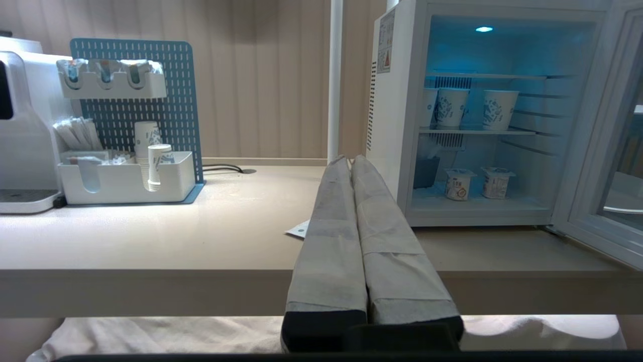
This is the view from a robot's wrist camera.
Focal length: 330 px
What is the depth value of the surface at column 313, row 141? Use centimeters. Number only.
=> 119.9
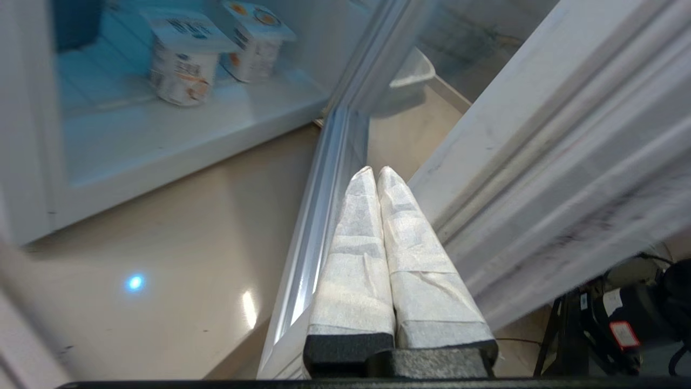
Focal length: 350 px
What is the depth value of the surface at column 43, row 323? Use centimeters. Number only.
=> 22.7
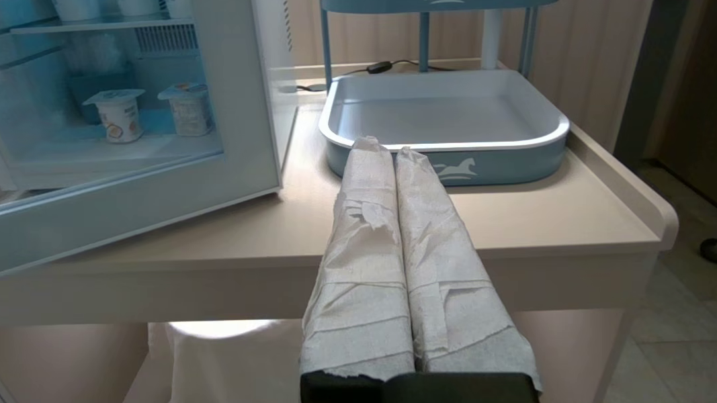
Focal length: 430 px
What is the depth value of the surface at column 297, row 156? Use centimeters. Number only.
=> 65.5
